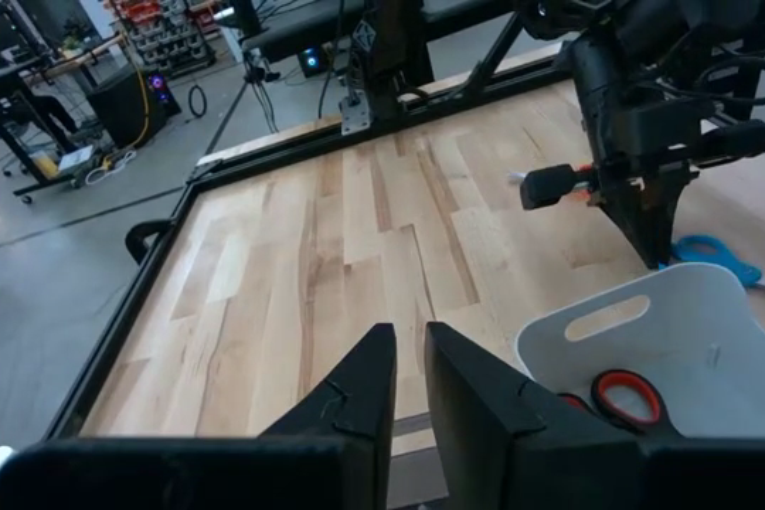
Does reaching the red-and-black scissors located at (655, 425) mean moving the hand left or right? right
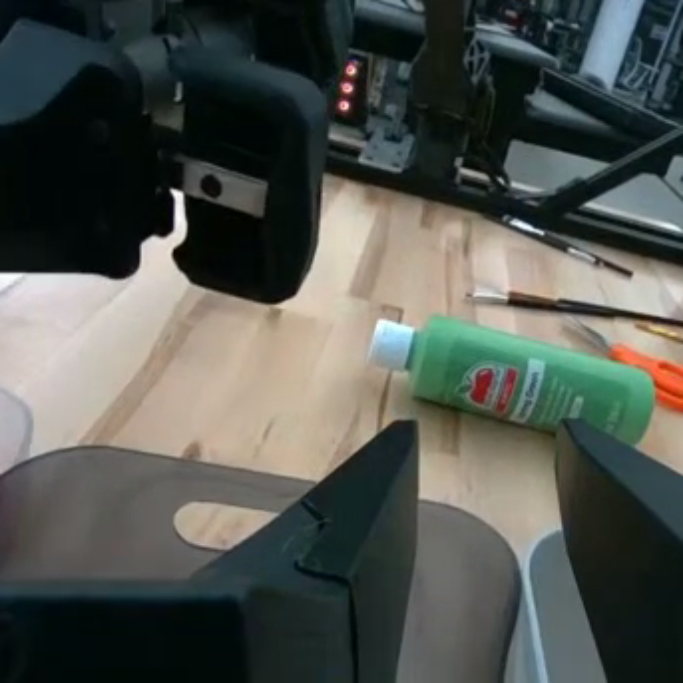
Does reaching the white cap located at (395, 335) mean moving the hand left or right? left
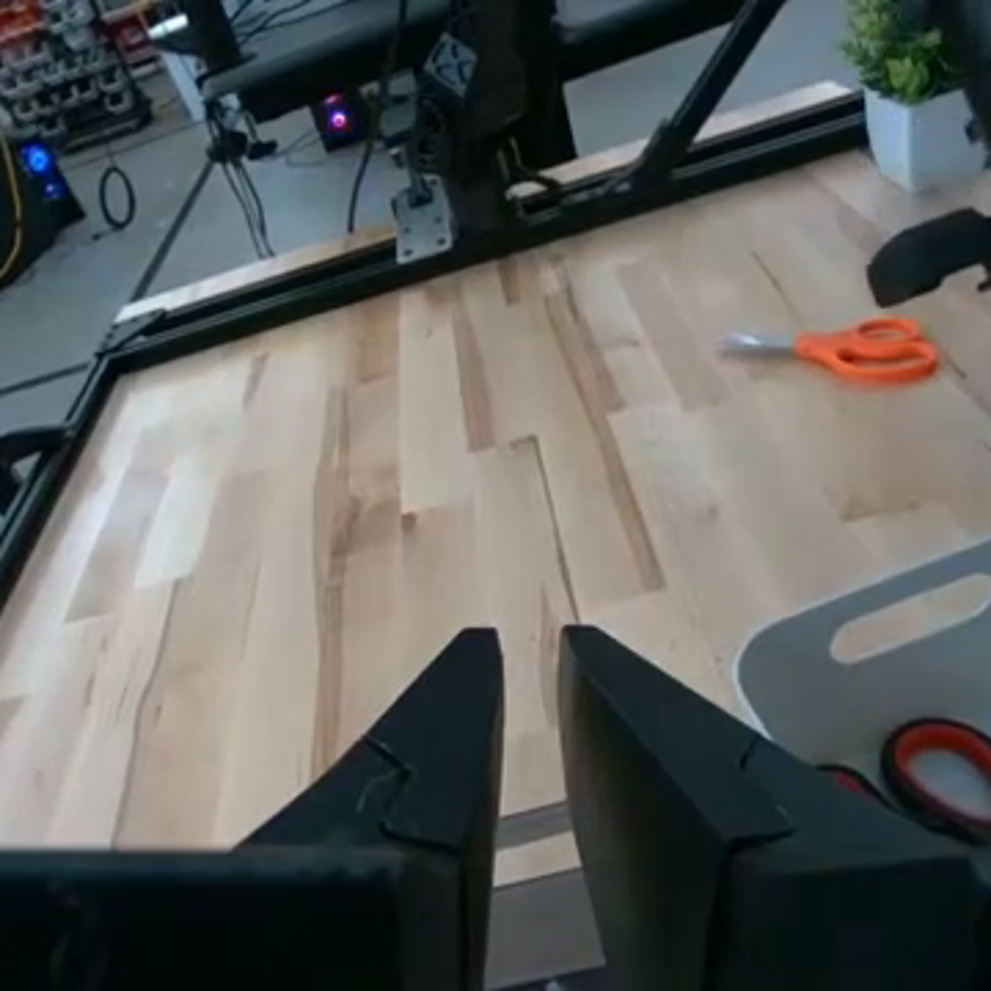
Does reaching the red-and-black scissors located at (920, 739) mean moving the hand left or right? right
